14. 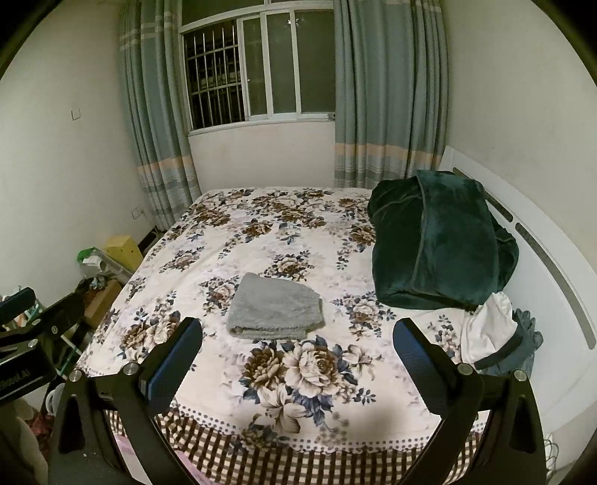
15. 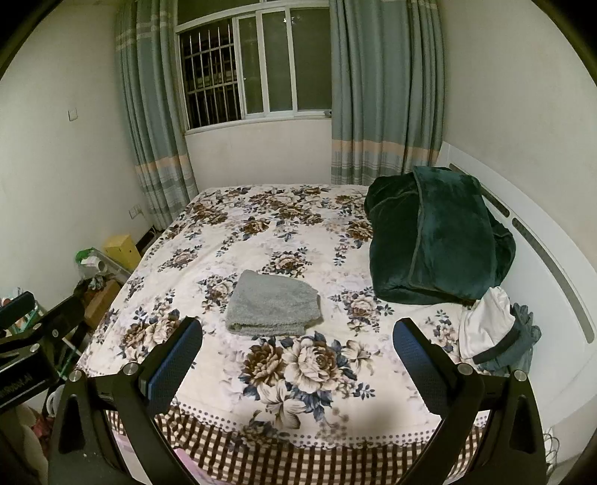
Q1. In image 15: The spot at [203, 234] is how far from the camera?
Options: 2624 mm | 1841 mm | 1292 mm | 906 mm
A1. 1292 mm

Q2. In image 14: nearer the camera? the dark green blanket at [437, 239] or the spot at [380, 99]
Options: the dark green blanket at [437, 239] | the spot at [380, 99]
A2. the dark green blanket at [437, 239]

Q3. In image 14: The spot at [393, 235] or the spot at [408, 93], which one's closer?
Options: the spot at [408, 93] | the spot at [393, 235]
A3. the spot at [393, 235]

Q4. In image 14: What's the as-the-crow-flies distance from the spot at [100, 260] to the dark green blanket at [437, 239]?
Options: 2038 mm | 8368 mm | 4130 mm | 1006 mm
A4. 2038 mm

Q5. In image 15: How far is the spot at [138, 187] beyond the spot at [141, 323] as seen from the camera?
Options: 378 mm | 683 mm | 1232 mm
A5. 1232 mm

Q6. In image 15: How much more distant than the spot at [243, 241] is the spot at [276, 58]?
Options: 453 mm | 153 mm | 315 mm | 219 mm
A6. 219 mm

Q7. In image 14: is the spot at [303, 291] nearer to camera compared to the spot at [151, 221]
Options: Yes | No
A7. Yes

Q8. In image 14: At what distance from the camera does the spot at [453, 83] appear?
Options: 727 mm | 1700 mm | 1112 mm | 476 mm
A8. 1112 mm

